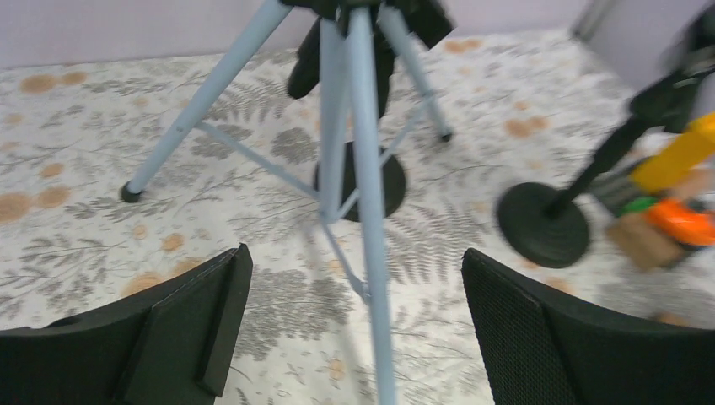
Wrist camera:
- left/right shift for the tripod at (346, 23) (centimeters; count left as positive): 0.4
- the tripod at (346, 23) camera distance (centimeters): 16.8
